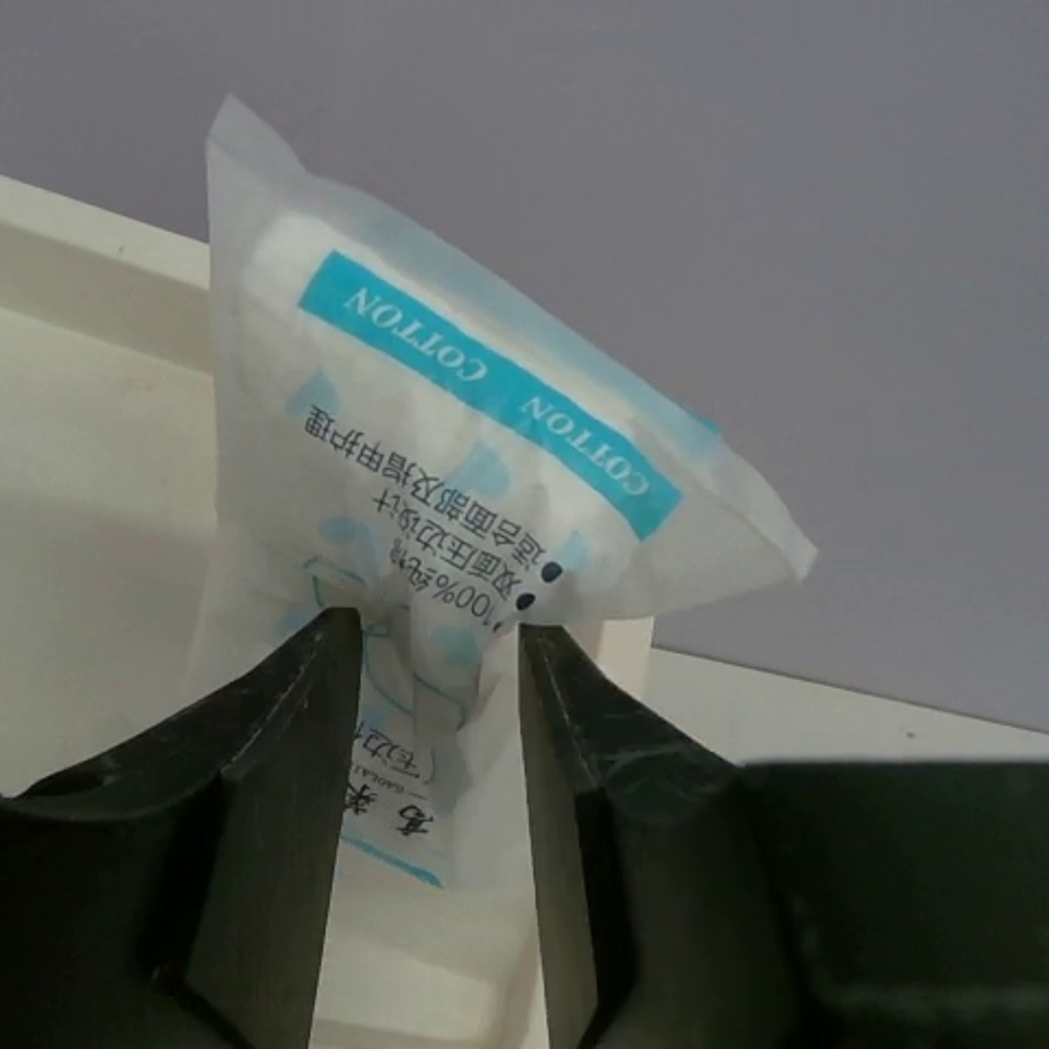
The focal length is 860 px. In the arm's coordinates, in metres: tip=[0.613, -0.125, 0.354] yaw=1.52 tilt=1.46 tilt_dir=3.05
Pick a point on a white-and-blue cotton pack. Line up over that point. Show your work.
White-and-blue cotton pack: pixel (440, 438)
Spot straight below the gripper: (435, 629)
Offset right in the image ≈ -0.009 m
Offset up in the image ≈ 0.013 m
Image right, in the arm's axes = (cos(yaw), sin(yaw)) = (cos(1.52), sin(1.52)) = (0.051, 0.999)
Image up, in the arm's axes = (-sin(yaw), cos(yaw)) = (-0.999, 0.051)
Move = offset right × image right + offset up × image up = -0.009 × (0.051, 0.999) + 0.013 × (-0.999, 0.051) = (-0.013, -0.008) m
Goal = tip + move = (0.613, -0.125) + (-0.013, -0.008) = (0.600, -0.133) m
Length of the move = √((-0.013)² + (-0.008)²) = 0.015 m
Already lined up (within 0.02 m)? 0.015 < 0.02, so yes
